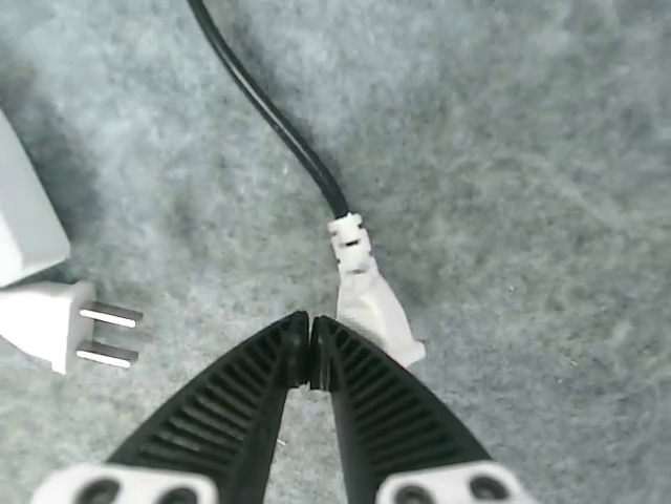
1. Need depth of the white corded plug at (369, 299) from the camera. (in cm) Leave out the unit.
11.5
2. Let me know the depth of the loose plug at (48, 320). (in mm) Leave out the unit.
120
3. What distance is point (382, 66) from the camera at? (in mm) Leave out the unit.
112
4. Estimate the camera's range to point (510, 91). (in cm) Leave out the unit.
11.2
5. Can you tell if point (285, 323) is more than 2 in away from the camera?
Yes
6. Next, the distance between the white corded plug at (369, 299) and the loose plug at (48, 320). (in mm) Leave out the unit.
81
